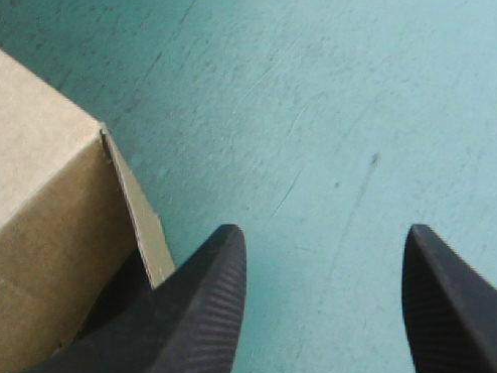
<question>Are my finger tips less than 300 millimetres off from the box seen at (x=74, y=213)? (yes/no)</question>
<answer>yes</answer>
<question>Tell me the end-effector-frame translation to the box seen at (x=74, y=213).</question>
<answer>left by 100 millimetres / down by 31 millimetres / forward by 76 millimetres</answer>
